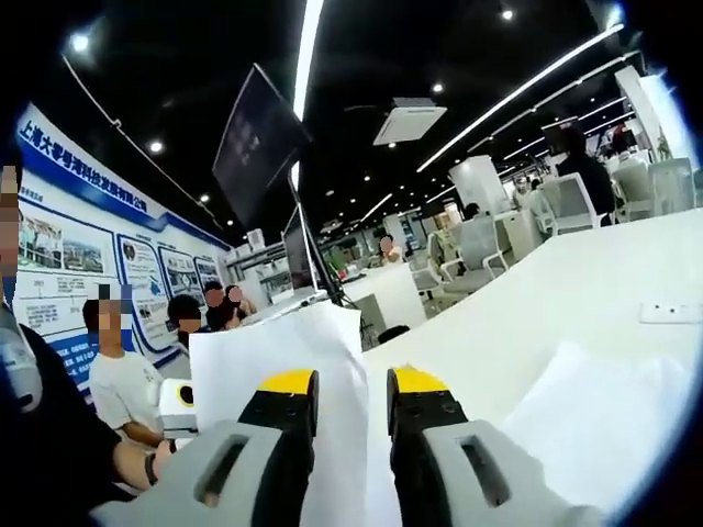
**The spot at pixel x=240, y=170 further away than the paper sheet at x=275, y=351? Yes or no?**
Yes

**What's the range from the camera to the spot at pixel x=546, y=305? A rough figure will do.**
0.3 m

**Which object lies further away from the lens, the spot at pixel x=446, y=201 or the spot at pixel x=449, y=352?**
The spot at pixel x=446, y=201

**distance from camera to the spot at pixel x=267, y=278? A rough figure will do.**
4.6 m

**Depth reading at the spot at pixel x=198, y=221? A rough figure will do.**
3.5 m

